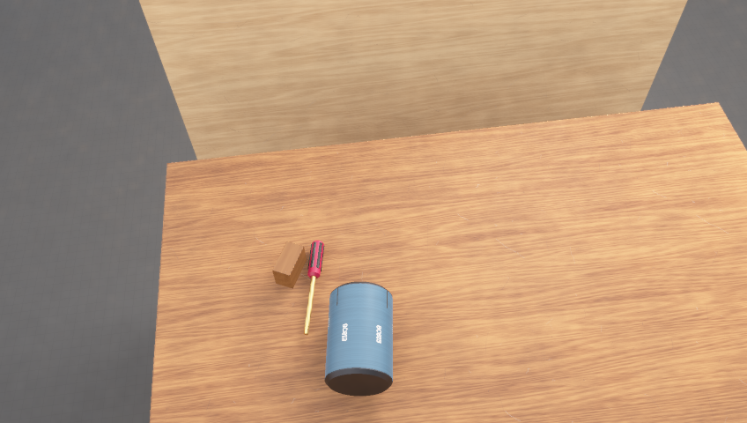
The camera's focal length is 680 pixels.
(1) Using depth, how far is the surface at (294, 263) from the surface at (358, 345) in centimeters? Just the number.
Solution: 16
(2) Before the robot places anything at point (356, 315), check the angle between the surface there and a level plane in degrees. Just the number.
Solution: 5
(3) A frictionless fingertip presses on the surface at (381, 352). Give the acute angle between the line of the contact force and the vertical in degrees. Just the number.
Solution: 44
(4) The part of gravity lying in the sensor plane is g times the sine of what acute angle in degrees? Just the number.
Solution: 35
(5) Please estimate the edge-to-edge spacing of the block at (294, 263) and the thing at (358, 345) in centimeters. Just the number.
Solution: 6
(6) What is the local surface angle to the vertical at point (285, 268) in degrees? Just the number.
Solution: 89
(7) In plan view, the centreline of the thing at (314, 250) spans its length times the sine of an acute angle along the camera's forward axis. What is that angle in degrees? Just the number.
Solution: 86
